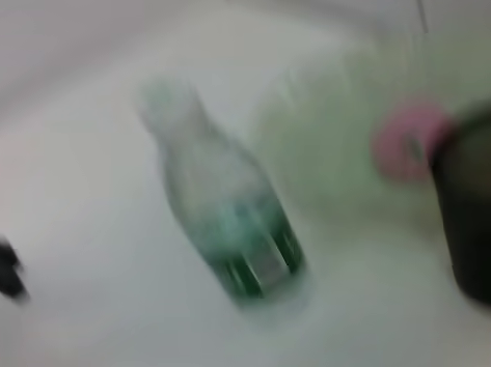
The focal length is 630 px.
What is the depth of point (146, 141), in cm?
68.1
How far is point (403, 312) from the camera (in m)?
0.406
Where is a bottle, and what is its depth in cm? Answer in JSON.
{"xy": [225, 206], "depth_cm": 35.0}
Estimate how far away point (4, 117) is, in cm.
82.1
